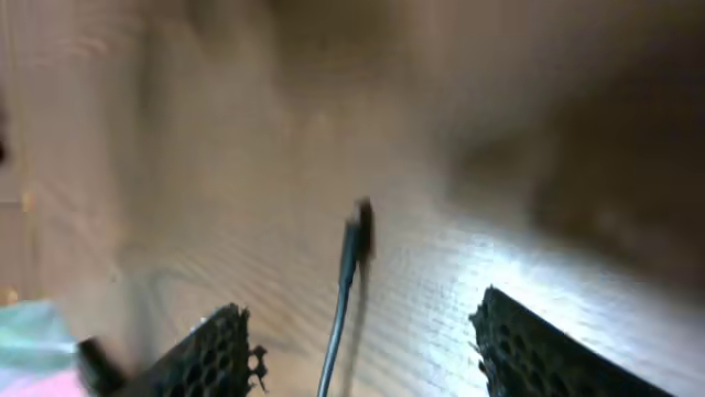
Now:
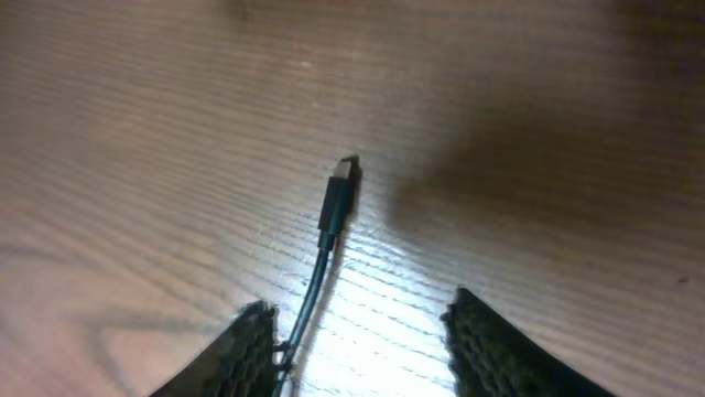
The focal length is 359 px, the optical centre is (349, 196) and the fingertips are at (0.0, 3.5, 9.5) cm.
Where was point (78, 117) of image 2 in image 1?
[192, 174]
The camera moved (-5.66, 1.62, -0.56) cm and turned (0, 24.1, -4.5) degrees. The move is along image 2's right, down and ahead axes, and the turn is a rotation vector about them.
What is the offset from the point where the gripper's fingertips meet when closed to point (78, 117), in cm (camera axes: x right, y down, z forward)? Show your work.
In image 1: (192, 174)
Lens distortion: small
Corrected for the turn = (192, 174) rotated by (0, -24.1, 4.5) degrees = (-42, 142)
Shift in x = -42 - 78 = -120 px
Pixels from centre = -42 - 349 = -391 px
Depth = (focal length * move right - pixels from centre * move ahead) / shift = (359 * (-5.66) - (-391) * (-0.56)) / (-120) = (-2031.94 - 218.96) / (-120) = -2250.9 / (-120) = 18.8 cm
Right of the camera: about -14.4 cm
Down from the camera: about -4.2 cm
Offset = (right, down, depth) - fingertips = (-14.4, -4.2, 18.8) - (0.0, 3.5, 9.5) = (-14.4, -7.7, 9.3) cm
Between the fingers? no
